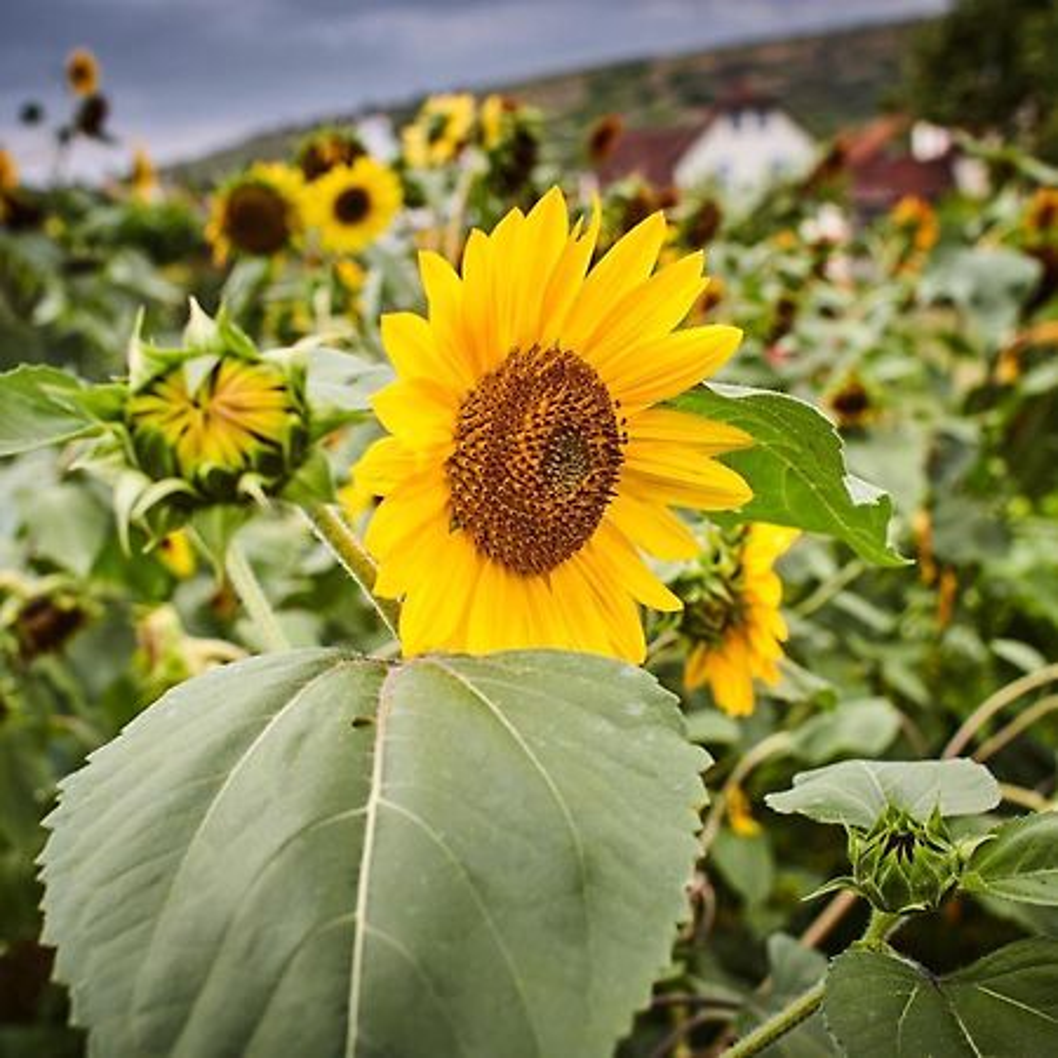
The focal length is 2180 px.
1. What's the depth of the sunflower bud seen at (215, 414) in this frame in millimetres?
759
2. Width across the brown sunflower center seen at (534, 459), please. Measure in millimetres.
85
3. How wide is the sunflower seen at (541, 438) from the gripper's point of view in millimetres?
143
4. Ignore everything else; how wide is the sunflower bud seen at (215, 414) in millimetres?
71
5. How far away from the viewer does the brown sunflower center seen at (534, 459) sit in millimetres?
824
